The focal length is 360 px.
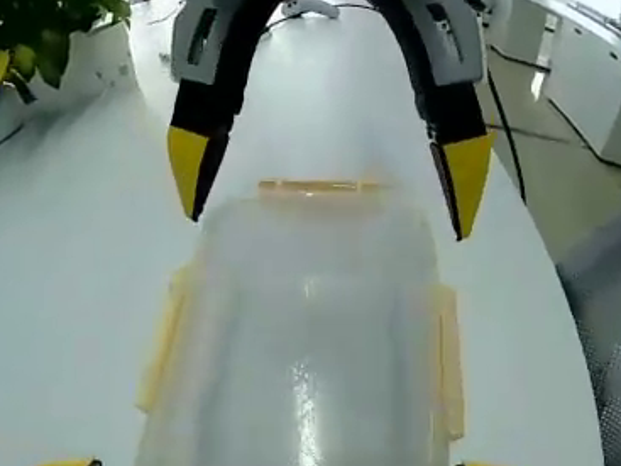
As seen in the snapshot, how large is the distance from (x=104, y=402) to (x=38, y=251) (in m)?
0.178

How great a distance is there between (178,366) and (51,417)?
0.098 meters

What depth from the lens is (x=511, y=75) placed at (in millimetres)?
2487

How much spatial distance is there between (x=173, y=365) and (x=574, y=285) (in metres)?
0.293

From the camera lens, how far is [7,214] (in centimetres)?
30.6

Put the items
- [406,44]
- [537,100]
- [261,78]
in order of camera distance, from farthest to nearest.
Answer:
[537,100] > [261,78] > [406,44]

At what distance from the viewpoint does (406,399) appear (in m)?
0.174

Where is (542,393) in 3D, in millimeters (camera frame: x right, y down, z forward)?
(147, 90, 171)

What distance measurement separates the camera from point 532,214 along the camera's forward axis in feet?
4.577

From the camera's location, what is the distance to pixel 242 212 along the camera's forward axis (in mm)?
271

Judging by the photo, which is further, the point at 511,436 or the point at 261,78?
the point at 261,78

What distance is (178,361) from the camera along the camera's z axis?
0.190 meters

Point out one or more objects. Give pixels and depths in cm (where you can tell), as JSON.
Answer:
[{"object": "clear plastic food container", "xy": [296, 390]}, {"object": "yellow latches", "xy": [445, 365], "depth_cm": 18.7}, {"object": "tabletop", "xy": [17, 271], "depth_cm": 24.5}, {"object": "potted plant", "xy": [32, 7]}]

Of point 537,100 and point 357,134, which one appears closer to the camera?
point 357,134

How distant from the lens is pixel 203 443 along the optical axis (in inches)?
6.22

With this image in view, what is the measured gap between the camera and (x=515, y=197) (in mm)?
287

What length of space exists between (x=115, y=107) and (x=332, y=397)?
0.478 m

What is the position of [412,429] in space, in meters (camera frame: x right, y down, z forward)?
(0.056, 0.100, 0.162)
